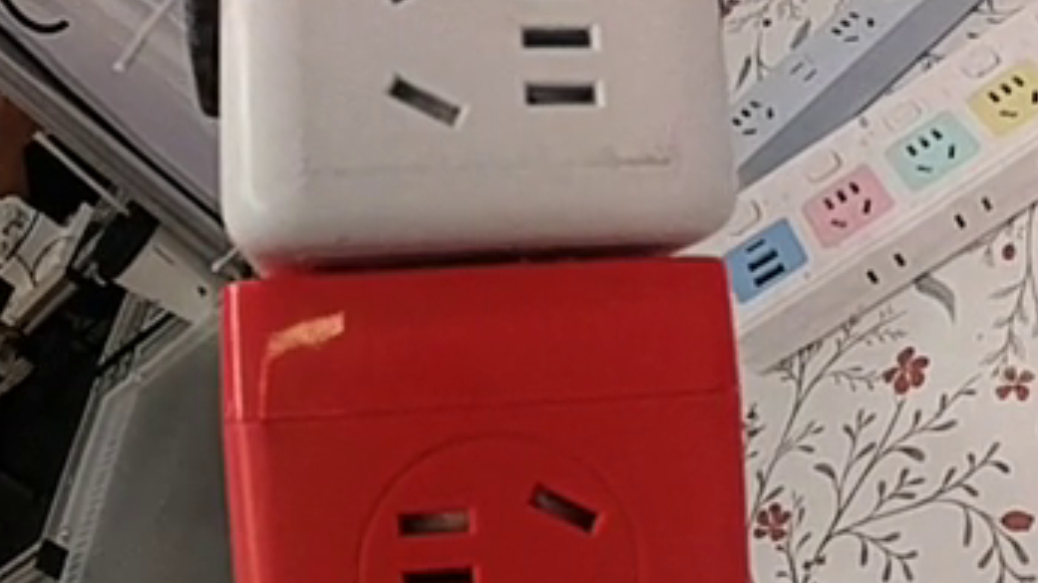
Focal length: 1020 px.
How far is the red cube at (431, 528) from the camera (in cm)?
11.0
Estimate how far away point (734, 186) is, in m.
0.109
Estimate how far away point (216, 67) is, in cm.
12.2
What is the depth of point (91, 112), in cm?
73.0
